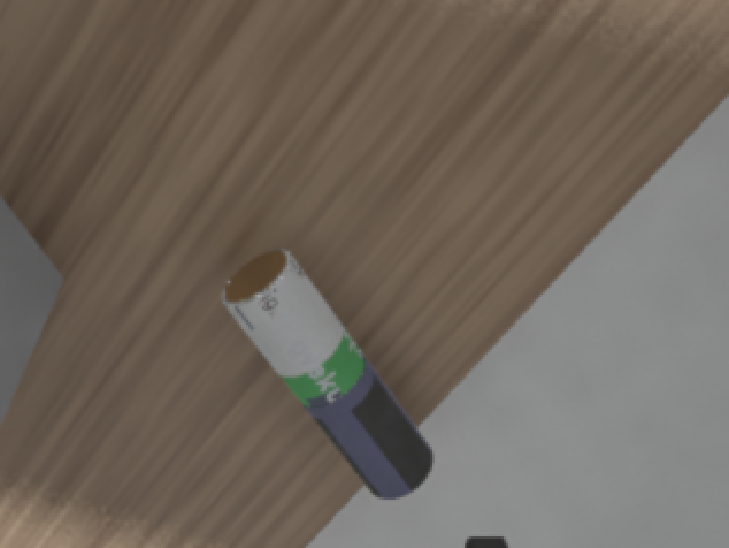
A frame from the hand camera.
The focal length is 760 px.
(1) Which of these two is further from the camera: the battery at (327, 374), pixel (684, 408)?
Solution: pixel (684, 408)
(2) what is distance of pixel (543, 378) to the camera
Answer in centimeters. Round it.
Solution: around 16 centimeters
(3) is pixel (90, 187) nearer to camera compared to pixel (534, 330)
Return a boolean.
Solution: true
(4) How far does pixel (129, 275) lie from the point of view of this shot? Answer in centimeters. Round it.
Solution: around 13 centimeters
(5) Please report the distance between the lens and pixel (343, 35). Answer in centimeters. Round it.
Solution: around 12 centimeters
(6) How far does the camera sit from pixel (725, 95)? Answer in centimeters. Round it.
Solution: around 14 centimeters
